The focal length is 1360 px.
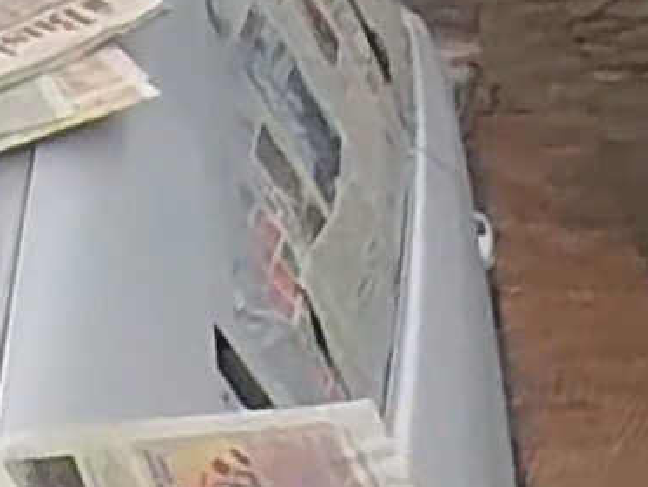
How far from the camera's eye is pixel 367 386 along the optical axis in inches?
37.58

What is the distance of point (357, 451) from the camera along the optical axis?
77.6cm

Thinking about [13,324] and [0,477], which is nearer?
[0,477]

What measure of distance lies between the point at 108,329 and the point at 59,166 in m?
0.099

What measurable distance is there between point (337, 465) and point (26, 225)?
8.60 inches

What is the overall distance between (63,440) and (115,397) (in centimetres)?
9.7

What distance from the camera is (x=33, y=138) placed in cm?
75.7

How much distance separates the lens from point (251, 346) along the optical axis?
81.9 cm

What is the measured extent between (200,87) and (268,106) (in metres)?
0.162

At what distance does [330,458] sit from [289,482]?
0.138ft

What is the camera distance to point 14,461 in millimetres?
602

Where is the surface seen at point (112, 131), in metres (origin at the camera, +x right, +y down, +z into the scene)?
(-0.124, -0.065, 0.782)

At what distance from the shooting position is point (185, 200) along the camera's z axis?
2.673ft

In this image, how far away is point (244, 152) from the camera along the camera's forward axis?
37.44 inches

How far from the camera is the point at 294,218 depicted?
0.988 meters

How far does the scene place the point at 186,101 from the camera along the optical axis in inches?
34.11

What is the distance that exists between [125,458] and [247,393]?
0.524 ft

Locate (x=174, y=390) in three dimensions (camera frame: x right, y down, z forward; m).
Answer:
(-0.085, 0.083, 0.765)

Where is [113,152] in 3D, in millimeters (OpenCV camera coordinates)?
(-123, -53, 783)
